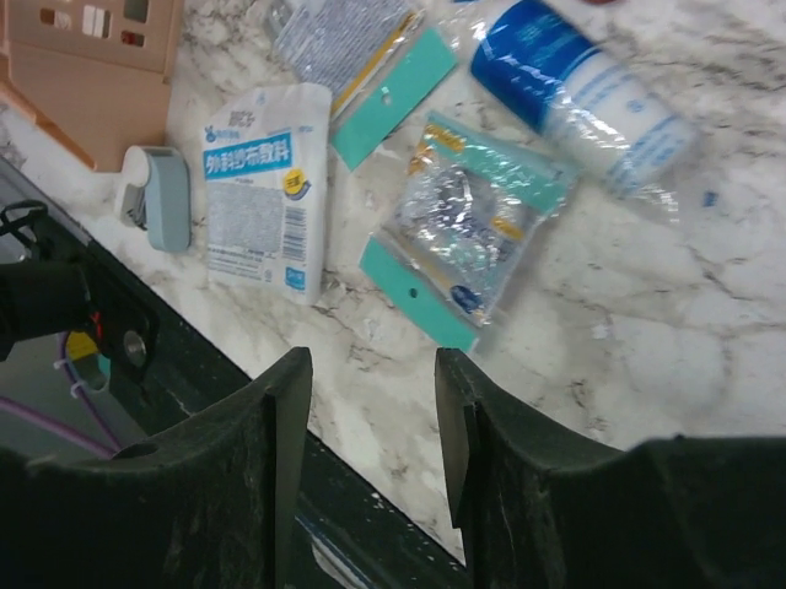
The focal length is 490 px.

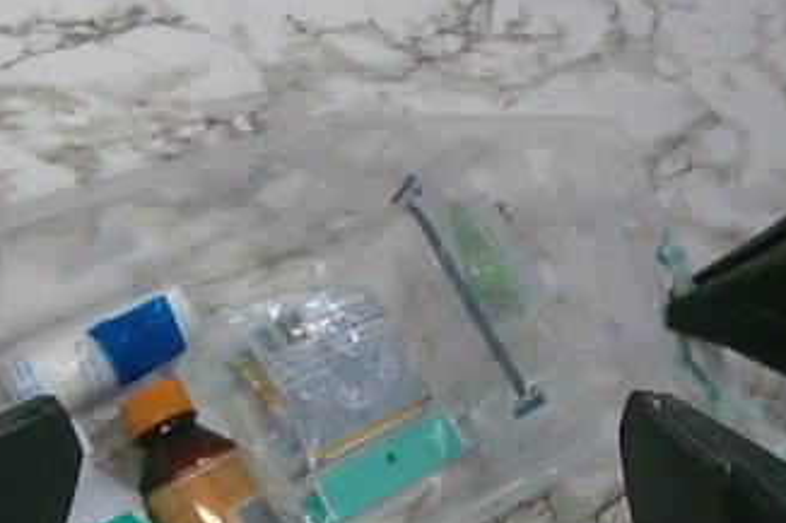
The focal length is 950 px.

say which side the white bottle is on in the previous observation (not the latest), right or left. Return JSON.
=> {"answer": "right"}
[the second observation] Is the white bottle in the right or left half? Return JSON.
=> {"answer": "left"}
